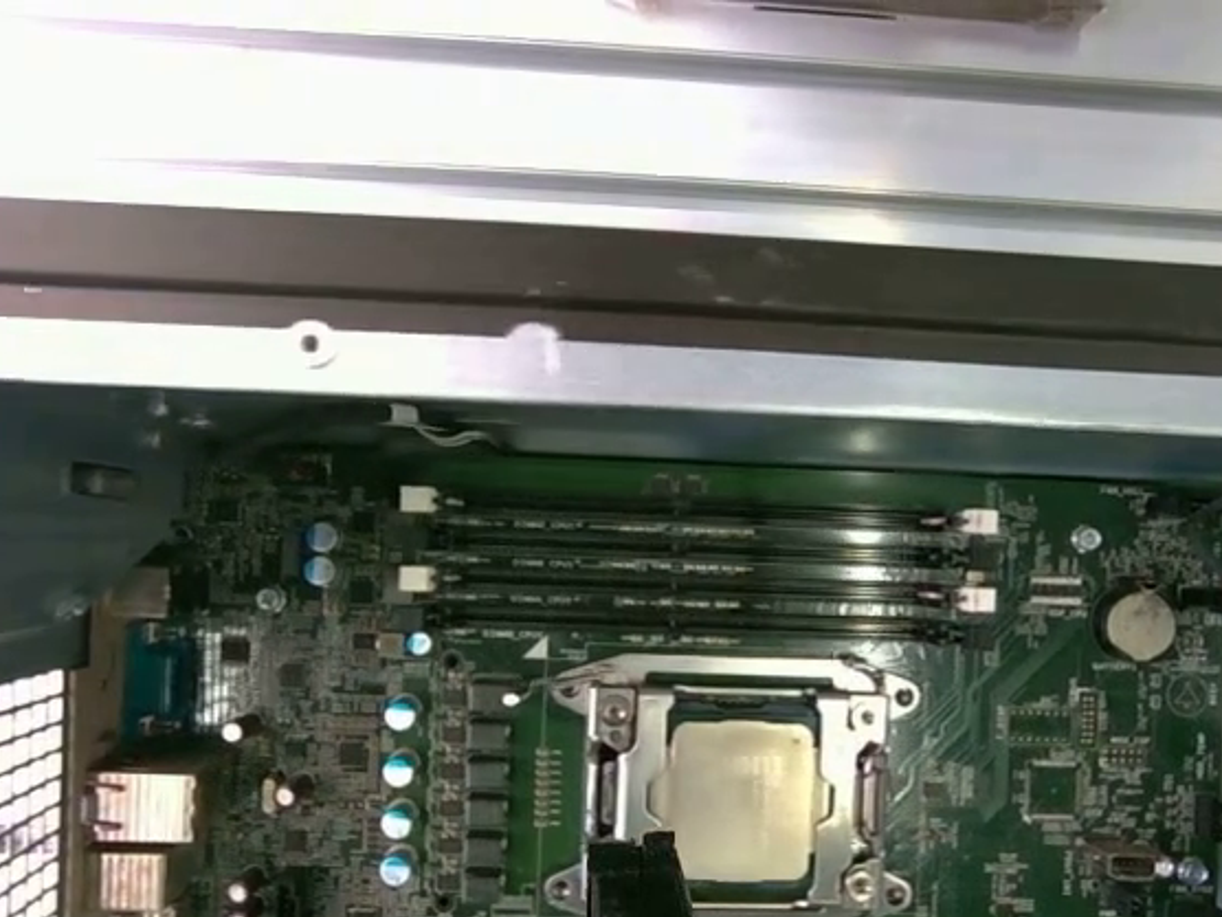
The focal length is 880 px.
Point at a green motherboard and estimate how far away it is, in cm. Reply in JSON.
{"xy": [911, 704], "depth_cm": 24.4}
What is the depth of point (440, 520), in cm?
23.1
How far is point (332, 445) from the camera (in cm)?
23.0
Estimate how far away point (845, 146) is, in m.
0.27
